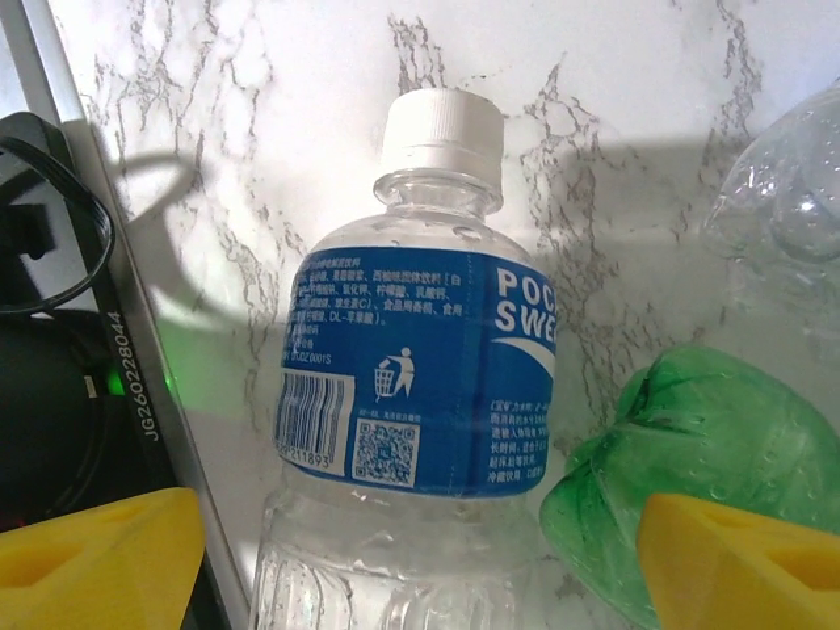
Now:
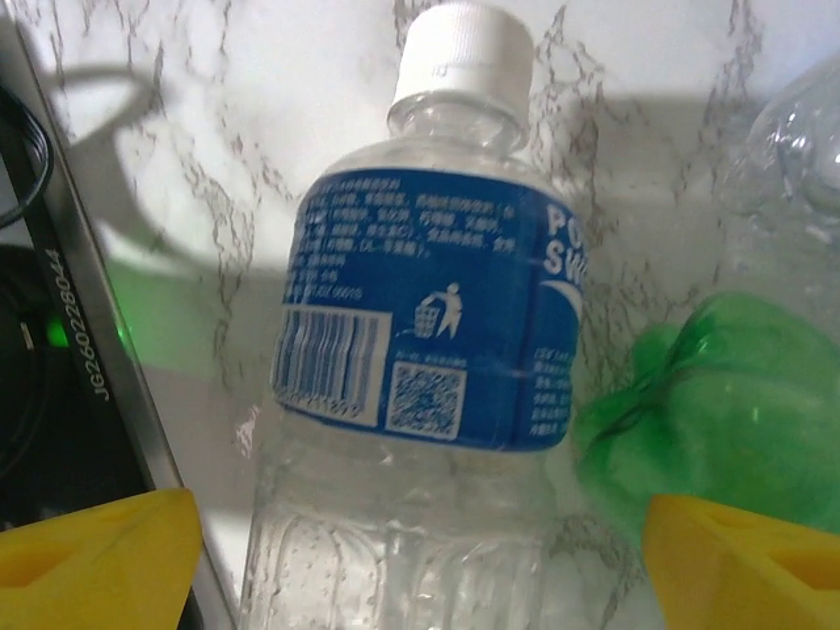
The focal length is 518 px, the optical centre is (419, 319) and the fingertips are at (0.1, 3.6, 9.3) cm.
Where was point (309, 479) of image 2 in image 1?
[294, 521]
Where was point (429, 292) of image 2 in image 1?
[385, 356]
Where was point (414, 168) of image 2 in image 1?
[374, 246]
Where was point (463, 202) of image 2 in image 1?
[414, 274]
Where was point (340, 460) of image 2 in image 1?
[317, 504]
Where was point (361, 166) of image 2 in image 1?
[334, 245]
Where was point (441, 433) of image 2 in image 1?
[400, 482]
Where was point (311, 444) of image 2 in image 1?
[296, 490]
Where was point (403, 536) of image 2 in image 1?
[369, 575]
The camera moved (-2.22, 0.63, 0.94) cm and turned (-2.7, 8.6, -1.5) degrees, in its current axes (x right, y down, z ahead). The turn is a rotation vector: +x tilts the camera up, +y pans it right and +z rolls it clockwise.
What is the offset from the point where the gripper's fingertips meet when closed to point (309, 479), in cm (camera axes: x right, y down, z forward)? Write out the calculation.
Same point in image 1: (294, 521)
Lens distortion: small
With the camera's turn undone = (294, 521) rotated by (2.7, -8.6, 1.5) degrees = (206, 498)
Shift in x = 206 - 309 = -103 px
Pixels from centre = 206 - 419 = -213 px
Depth = (focal length * move right - pixels from centre * move ahead) / shift = (518 * (-2.22) - (-213) * 0.94) / (-103) = (-1149.96 - (-200.22)) / (-103) = -949.74 / (-103) = 9.2 cm
Right of the camera = (x - centre x) * depth / focal length = (309 - 419) * 9.2 / 518 = -2.0 cm
Down from the camera = (y - centre y) * depth / focal length = (479 - 319) * 9.2 / 518 = 2.8 cm
From the fingertips = (right, down, depth) - fingertips = (-2.0, 2.8, 9.2) - (0.1, 3.6, 9.3) = (-2.1, -0.8, -0.1) cm
Between the fingers? maybe
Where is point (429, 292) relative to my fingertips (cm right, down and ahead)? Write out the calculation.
Same point in image 1: (385, 356)
Lens distortion: small
With the camera's turn undone = (385, 356) rotated by (2.7, -8.6, 1.5) degrees = (305, 330)
Shift in x = 305 - 429 = -124 px
Pixels from centre = 305 - 419 = -114 px
Depth = (focal length * move right - pixels from centre * move ahead) / shift = (518 * (-2.22) - (-114) * 0.94) / (-124) = (-1149.96 - (-107.16)) / (-124) = -1042.8 / (-124) = 8.4 cm
Right of the camera = (x - centre x) * depth / focal length = (429 - 419) * 8.4 / 518 = 0.2 cm
Down from the camera = (y - centre y) * depth / focal length = (292 - 319) * 8.4 / 518 = -0.4 cm
From the fingertips = (right, down, depth) - fingertips = (0.2, -0.4, 8.4) - (0.1, 3.6, 9.3) = (0.1, -4.0, -0.9) cm
Between the fingers? no
